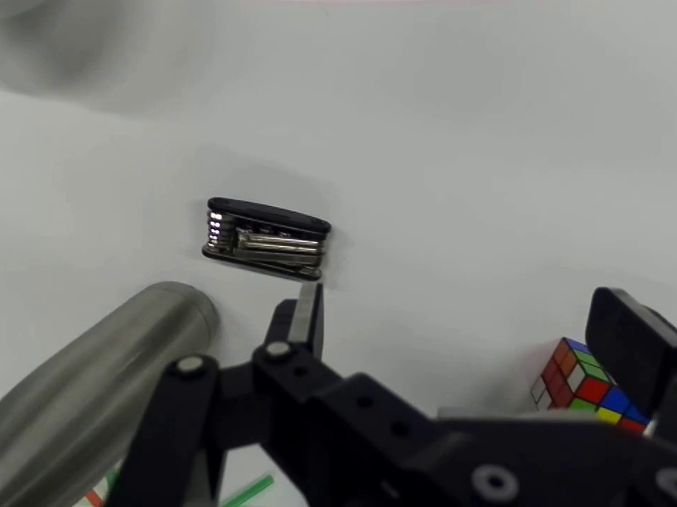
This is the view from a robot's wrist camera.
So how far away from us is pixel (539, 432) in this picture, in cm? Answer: 8.7 centimeters.
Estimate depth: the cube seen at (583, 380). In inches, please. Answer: 12.3 inches.
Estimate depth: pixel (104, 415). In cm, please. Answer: 27.4 centimeters.
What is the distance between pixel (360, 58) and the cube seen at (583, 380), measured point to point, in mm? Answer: 259 millimeters.
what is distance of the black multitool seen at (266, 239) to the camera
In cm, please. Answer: 33.6 centimeters.
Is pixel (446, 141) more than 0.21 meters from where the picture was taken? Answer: Yes.
